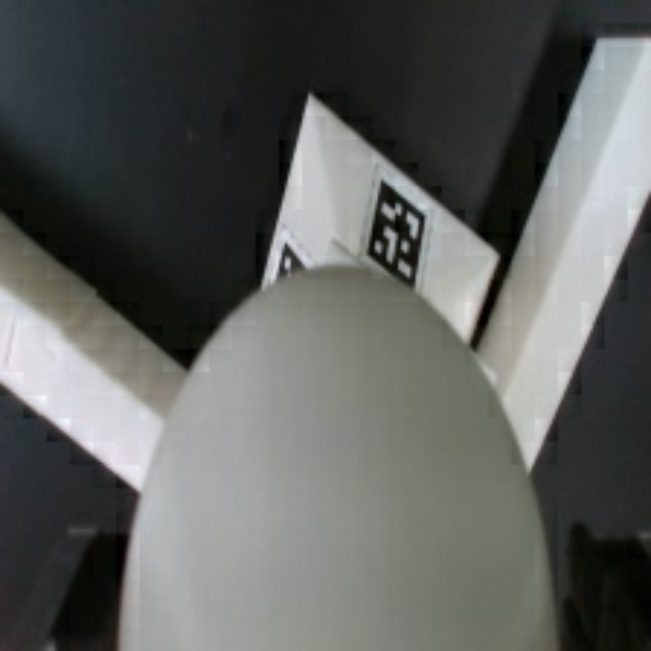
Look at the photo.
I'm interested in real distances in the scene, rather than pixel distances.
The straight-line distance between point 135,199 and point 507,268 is 15.8 centimetres.
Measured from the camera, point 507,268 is 19.6 centimetres away.
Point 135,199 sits 19.2 centimetres from the camera.
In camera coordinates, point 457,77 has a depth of 18.8 centimetres.
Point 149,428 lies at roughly 17.5 centimetres from the camera.
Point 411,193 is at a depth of 18.7 centimetres.
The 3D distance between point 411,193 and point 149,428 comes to 11.5 centimetres.
